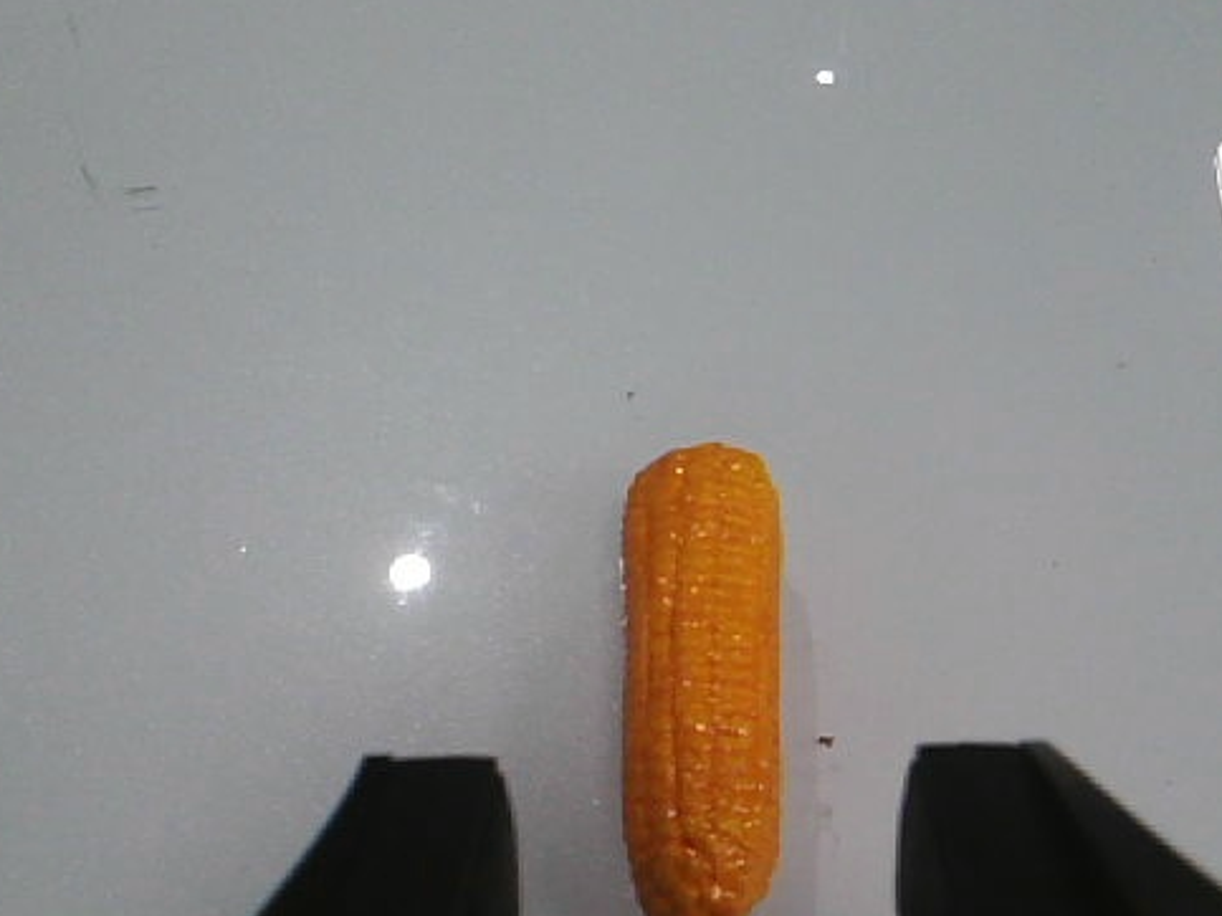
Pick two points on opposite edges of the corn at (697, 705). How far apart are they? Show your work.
Real span ≈ 3.7 cm
Edges: (626, 705), (777, 705)
Span in pixels = 777 − 626 = 151 px
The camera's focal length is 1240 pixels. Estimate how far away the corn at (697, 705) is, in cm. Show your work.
Depth = focal length × real span ÷ span in pixels = 1240 × 3.7 ÷ 151 = 30.4 cm
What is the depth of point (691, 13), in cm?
51.9
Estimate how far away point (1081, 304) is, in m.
0.43
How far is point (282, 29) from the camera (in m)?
0.51
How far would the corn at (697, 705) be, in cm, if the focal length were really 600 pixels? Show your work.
Depth = focal length × real span ÷ span in pixels = 600 × 3.7 ÷ 151 = 14.7 cm
